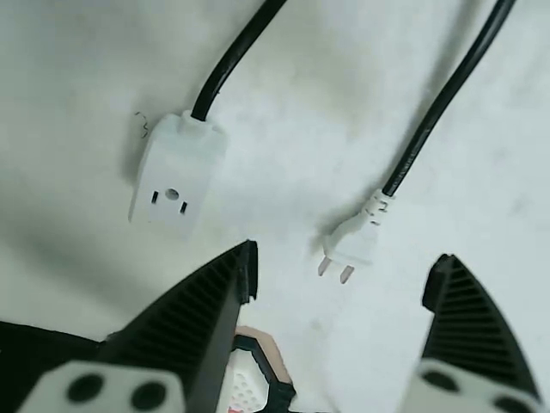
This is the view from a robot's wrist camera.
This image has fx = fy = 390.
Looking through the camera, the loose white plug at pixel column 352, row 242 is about 17.0 centimetres away.
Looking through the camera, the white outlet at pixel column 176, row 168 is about 14.3 centimetres away.
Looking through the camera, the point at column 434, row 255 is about 18.5 centimetres away.
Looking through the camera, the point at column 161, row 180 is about 14.7 centimetres away.
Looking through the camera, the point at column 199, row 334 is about 9.0 centimetres away.
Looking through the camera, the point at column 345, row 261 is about 17.5 centimetres away.
